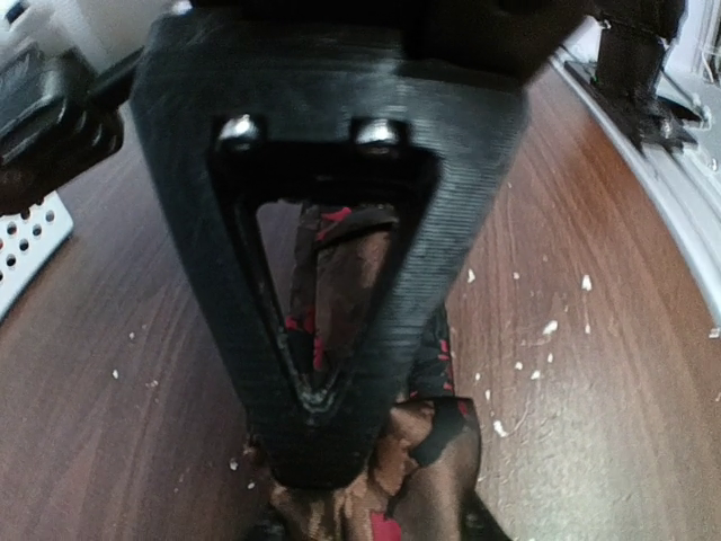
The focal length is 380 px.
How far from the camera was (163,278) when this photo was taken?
18.2 centimetres

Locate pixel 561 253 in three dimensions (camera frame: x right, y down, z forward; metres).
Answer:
(0.091, -0.014, 0.164)

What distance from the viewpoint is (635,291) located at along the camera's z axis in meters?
0.143

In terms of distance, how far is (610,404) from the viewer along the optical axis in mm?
113

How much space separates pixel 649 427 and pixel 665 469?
17mm

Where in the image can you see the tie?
(445, 452)

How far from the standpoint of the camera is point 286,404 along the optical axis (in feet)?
0.206

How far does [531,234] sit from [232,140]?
15.9 cm

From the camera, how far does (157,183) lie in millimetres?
50

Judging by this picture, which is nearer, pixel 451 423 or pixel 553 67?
pixel 451 423

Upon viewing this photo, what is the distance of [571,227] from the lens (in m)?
0.175

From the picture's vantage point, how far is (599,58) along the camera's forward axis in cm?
26.5

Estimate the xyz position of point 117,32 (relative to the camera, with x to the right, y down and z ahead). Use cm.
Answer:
(-5.8, -5.7, 6.1)

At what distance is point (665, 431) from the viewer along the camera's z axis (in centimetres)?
10.1

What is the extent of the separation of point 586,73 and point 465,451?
39.5 centimetres

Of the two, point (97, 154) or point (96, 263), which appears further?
point (96, 263)

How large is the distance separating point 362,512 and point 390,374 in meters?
0.035
